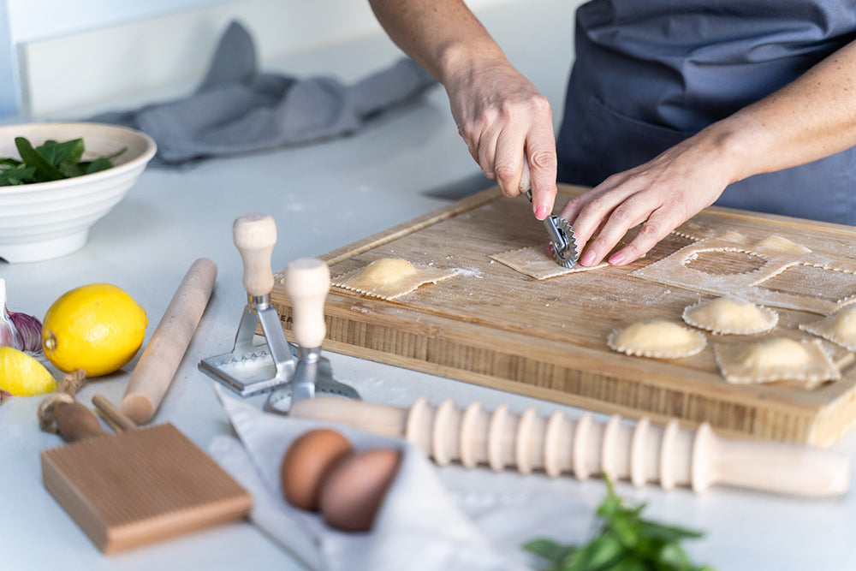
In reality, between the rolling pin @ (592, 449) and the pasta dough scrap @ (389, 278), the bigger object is the rolling pin.
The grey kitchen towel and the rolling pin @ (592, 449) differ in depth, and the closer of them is the rolling pin.
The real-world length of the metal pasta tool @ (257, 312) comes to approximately 0.139 metres.
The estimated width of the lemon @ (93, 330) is 0.067 metres.
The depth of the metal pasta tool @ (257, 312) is 0.998 metres.
